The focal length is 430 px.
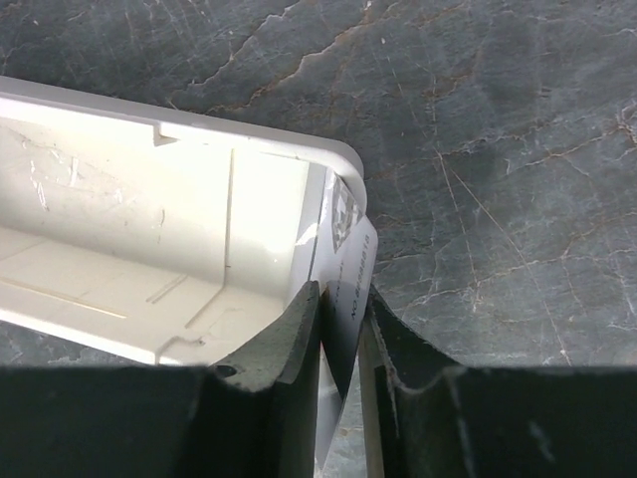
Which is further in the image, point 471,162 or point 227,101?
point 227,101

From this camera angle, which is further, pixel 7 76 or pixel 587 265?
pixel 7 76

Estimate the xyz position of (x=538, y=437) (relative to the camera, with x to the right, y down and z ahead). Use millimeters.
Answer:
(16, 14, 30)

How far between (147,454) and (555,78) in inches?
7.05

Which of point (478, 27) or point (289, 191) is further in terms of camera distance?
point (289, 191)

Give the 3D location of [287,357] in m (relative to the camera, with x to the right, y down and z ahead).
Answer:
(-0.006, 0.023, 0.084)

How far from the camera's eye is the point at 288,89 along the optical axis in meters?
0.189

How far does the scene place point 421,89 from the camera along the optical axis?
0.173 m

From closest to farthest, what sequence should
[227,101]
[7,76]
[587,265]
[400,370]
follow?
1. [400,370]
2. [587,265]
3. [227,101]
4. [7,76]

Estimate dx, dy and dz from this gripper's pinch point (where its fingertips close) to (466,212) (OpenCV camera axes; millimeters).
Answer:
(57, -29, 34)

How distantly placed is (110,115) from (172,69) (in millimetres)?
56

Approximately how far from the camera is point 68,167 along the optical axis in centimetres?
22.9

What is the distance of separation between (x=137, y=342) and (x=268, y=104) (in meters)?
0.118

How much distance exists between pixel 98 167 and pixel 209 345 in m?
0.109

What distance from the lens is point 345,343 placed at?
0.398 ft

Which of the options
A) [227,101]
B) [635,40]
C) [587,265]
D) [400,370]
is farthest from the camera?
[227,101]

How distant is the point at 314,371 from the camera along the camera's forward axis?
107mm

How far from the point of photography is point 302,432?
8.1cm

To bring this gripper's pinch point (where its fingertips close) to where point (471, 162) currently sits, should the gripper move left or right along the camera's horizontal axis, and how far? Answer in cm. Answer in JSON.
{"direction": "right", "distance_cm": 5.6}

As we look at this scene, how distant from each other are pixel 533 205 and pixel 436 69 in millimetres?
69

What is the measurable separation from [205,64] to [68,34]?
73 millimetres

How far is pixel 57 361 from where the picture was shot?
0.965 ft

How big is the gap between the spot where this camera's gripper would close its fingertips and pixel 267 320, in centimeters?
7.2

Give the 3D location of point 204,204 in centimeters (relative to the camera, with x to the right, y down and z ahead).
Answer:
(-5.6, -1.7, 21.5)

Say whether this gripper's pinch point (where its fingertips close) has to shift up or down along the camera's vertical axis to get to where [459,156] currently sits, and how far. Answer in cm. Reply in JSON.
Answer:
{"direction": "up", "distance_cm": 5.2}

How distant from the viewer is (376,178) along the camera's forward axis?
0.621 ft

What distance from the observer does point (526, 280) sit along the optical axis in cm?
18.5
